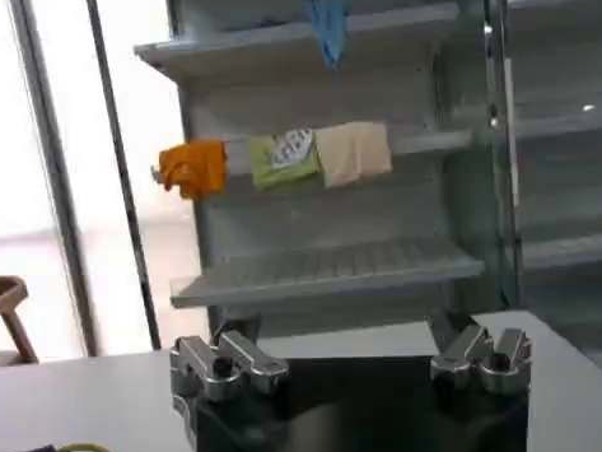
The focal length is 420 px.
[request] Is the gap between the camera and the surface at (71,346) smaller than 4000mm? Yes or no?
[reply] Yes.
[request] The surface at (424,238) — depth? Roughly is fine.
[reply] Looks like 147cm.
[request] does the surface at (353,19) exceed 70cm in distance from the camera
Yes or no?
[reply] Yes.
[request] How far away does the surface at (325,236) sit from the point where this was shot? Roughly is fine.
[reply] It's about 154cm away.
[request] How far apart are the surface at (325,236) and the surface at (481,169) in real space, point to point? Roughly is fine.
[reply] It's about 63cm.
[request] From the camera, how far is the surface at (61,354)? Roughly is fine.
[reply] It's roughly 201cm from the lens.
